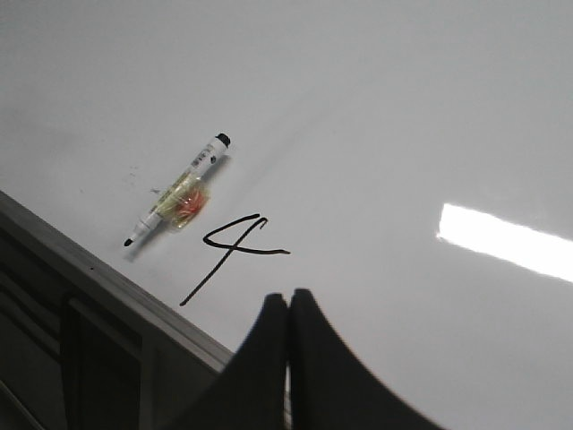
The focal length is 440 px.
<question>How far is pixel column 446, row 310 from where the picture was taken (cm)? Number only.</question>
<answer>31</answer>
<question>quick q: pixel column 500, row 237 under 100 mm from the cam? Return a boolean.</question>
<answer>false</answer>
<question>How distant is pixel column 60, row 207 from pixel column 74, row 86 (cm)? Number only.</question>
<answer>17</answer>
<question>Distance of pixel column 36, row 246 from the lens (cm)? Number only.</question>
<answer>44</answer>
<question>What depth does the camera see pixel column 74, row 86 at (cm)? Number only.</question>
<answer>54</answer>
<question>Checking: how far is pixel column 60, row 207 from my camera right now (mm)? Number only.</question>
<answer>450</answer>
